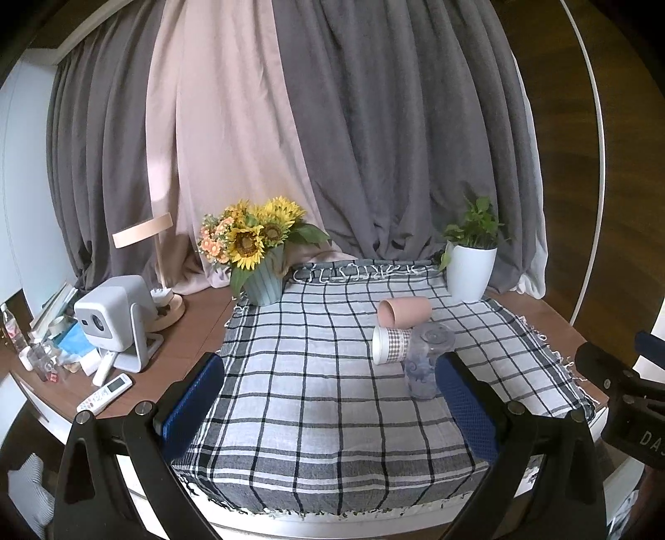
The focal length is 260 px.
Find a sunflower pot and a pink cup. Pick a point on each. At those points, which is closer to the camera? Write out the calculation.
Sunflower pot: at (264, 287), depth ≈ 65.3 cm
Pink cup: at (405, 312), depth ≈ 51.4 cm
Comparison: 51.4 < 65.3
Answer: pink cup
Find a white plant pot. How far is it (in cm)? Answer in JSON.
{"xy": [469, 267], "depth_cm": 57.6}
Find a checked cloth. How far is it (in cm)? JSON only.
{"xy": [308, 426], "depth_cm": 34.1}
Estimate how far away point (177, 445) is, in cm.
6.0
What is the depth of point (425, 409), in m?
0.347
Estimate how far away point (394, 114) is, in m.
0.577
